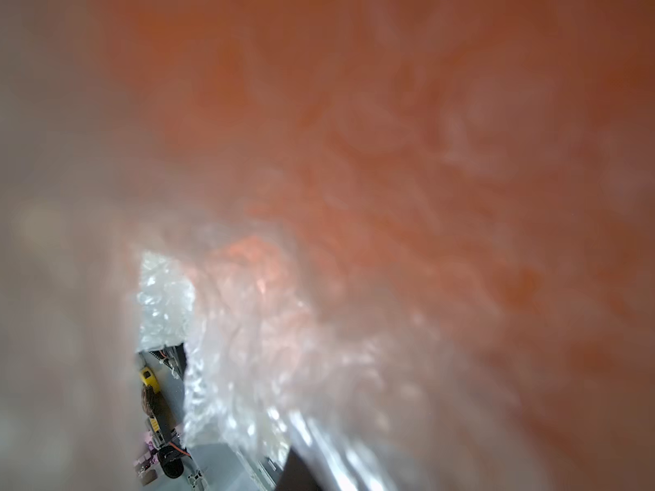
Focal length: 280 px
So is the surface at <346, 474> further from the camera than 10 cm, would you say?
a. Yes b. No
b. No
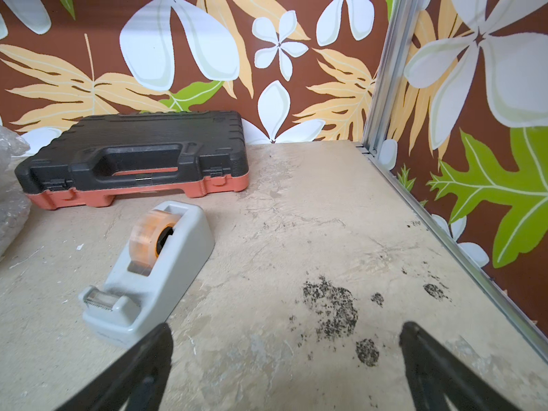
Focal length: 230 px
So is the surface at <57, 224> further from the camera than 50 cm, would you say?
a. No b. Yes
a. No
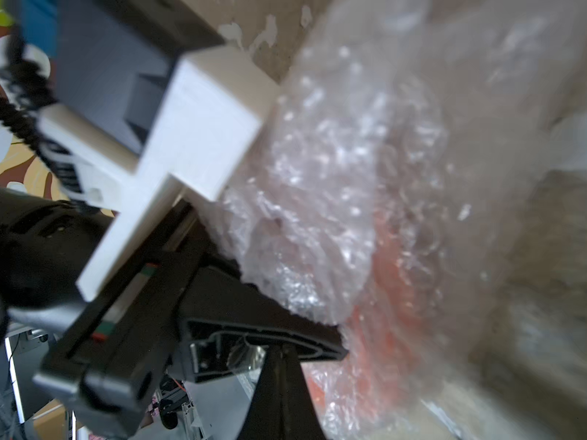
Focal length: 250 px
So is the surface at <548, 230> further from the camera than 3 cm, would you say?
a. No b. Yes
b. Yes
